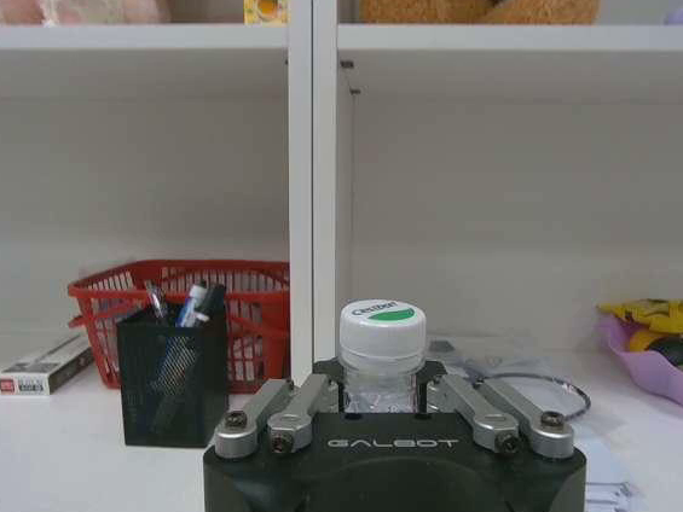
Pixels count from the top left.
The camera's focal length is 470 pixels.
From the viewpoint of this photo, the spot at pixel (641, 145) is 0.58 m away.
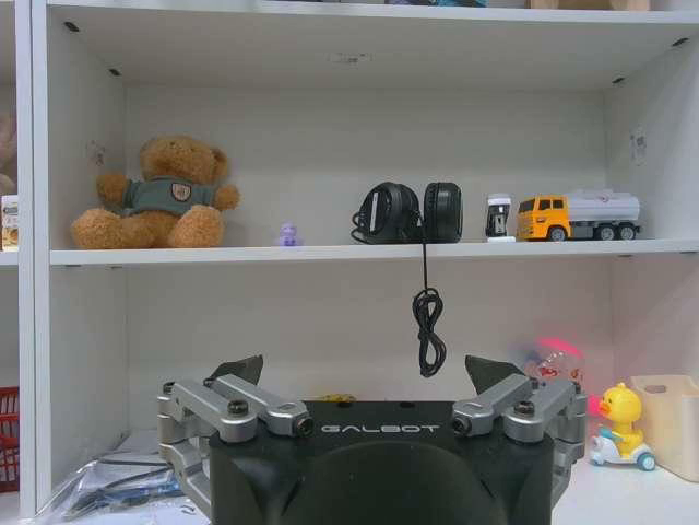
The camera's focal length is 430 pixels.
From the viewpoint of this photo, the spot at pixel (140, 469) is 0.58 m away.
